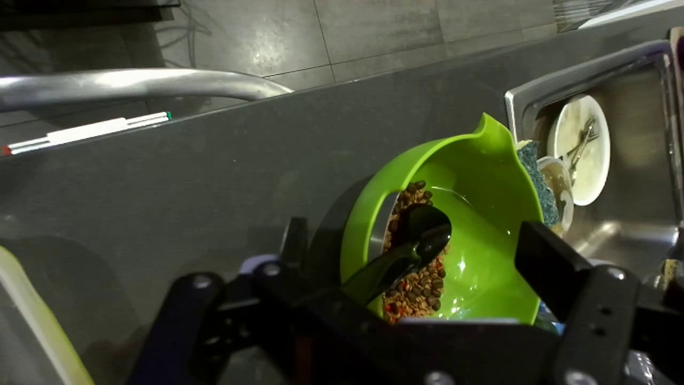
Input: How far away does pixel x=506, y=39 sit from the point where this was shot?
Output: 1948 mm
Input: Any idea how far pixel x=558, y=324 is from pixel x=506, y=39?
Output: 1906 mm
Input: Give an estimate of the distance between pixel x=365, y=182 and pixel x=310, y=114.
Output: 75 mm
